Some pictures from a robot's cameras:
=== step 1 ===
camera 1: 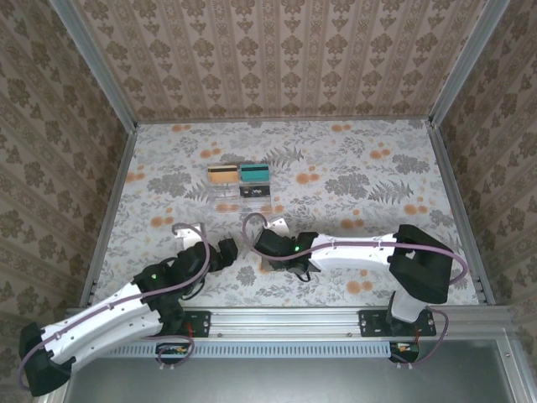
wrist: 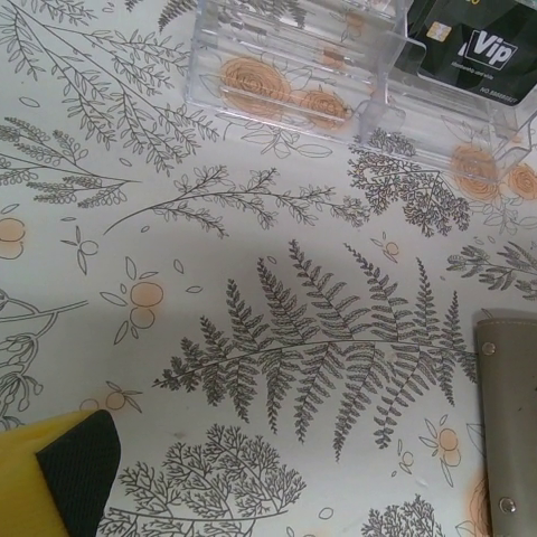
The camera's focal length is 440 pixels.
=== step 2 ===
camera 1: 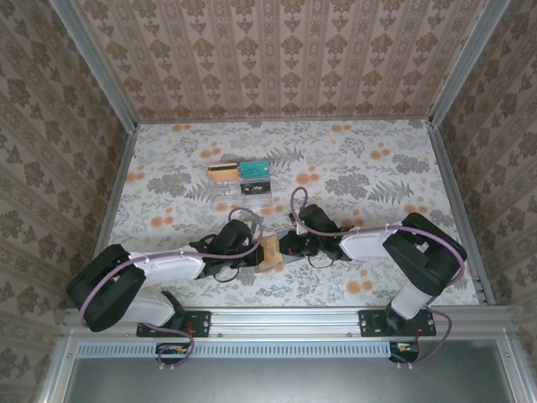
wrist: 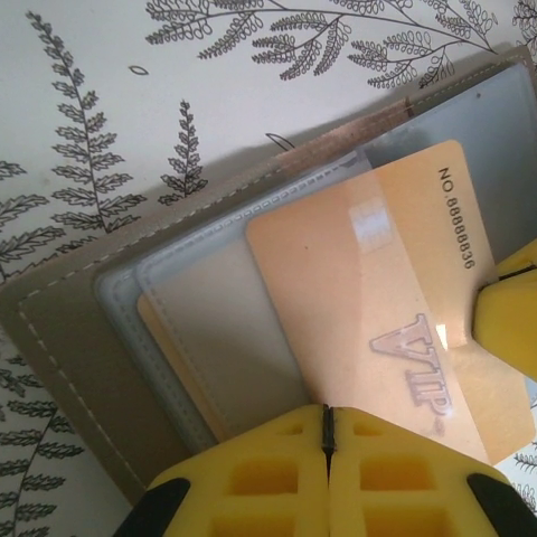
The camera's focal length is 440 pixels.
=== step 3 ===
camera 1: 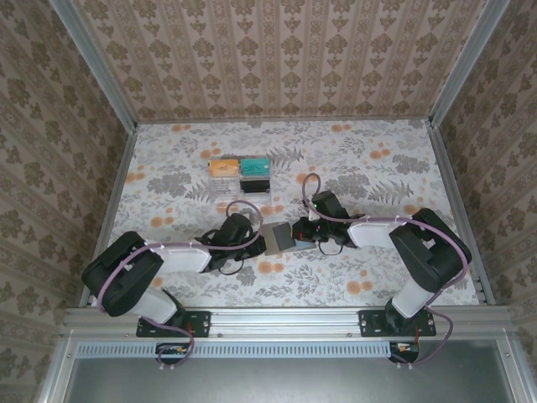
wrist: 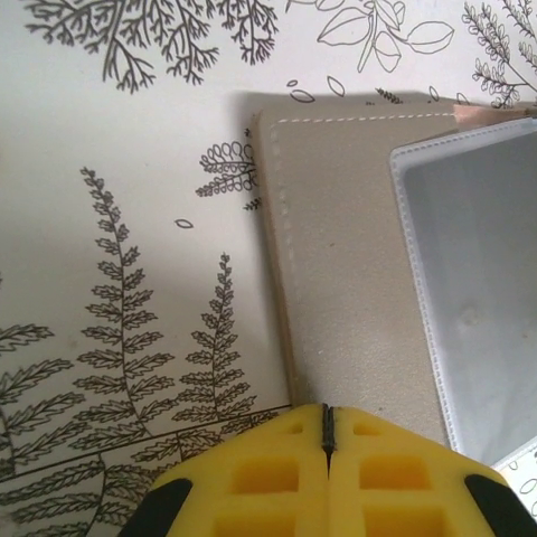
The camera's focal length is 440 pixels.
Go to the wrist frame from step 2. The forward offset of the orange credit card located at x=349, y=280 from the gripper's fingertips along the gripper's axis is 0.014m.
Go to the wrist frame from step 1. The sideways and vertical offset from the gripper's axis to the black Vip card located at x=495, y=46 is 0.095m to the right and 0.078m up.
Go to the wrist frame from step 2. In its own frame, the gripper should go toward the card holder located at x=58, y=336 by 0.047m to the left and 0.028m up.
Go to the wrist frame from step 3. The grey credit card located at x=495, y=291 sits 0.062m from the gripper's fingertips.
